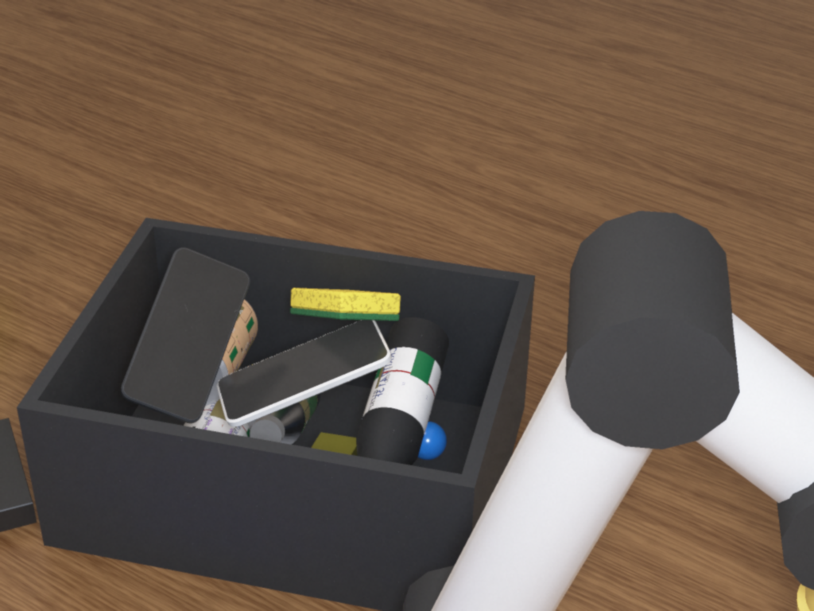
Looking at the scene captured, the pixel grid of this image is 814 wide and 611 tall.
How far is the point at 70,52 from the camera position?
212.6 centimetres

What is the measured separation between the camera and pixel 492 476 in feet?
4.302

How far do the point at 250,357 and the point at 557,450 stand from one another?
25.96 inches

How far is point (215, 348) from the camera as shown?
4.485 feet

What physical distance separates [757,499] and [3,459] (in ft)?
2.389

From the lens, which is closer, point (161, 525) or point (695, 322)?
point (695, 322)

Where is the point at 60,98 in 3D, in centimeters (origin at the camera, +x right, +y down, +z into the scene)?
(-47.7, -28.5, 202.1)

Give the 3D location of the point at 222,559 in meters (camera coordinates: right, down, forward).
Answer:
(-0.165, 0.227, 1.314)

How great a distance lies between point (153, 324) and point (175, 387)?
0.207ft

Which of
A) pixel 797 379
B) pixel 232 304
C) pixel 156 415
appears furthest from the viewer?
pixel 156 415

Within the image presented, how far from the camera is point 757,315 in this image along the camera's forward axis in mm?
1652

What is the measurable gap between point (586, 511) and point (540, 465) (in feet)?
0.145

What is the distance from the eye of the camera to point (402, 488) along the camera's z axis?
1.207 m

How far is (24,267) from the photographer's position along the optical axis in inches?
67.19

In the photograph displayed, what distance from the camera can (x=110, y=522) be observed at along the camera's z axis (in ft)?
4.327

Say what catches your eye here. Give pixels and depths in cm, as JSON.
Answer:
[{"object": "sponge", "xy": [345, 304], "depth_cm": 134.0}, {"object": "bottle", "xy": [403, 392], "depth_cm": 136.7}]

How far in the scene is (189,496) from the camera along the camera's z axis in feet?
4.177

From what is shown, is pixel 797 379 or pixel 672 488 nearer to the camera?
pixel 797 379
